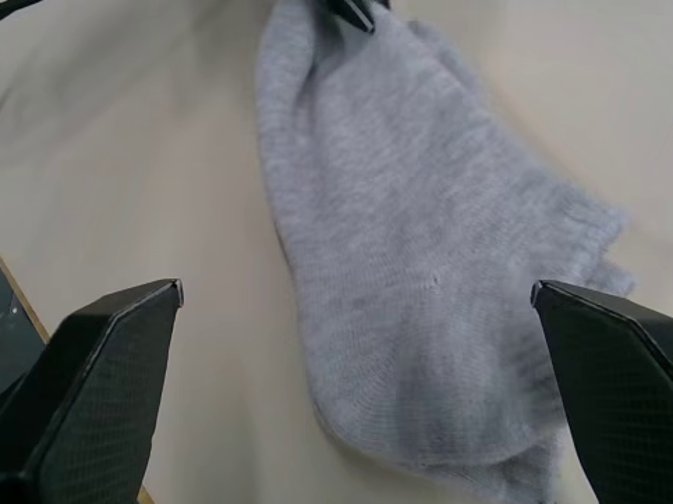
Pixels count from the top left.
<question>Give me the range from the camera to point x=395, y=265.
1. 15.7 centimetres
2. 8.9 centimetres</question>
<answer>1</answer>
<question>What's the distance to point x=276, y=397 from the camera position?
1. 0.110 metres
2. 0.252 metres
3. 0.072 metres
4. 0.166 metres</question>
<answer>4</answer>
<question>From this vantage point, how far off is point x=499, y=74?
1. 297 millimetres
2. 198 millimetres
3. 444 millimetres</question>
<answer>2</answer>
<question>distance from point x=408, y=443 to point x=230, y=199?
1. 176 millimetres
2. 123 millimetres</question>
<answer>2</answer>
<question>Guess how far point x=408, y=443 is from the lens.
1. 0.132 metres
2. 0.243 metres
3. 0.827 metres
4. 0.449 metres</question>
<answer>1</answer>
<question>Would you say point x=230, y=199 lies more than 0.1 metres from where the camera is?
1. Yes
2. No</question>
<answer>1</answer>
